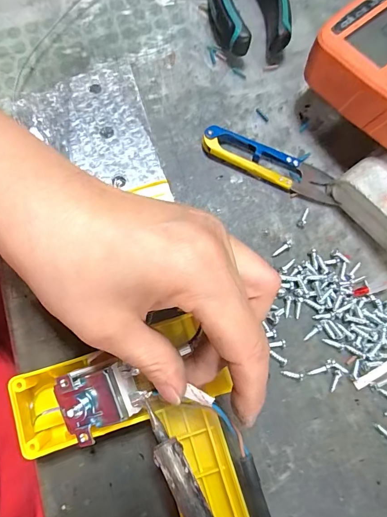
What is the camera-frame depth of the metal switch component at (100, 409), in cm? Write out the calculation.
Edge pixels: (66, 427), (146, 390)
Real size across the view ≈ 4.4 cm
Size in the image = √((146 − 66)² + (427 − 390)²) = 88 px
Focal length ≈ 350 px
Distance from the camera = focal length × real size / size in the image = 350 × 4.4 / 88 = 17.5 cm
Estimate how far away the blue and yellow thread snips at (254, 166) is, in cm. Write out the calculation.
Edge pixels: (202, 138), (331, 190)
Real size across the view ≈ 9.5 cm
Size in the image = √((331 − 202)² + (190 − 138)²) = 139 px
Distance from the camera = focal length × real size / size in the image = 350 × 9.5 / 139 = 23.9 cm
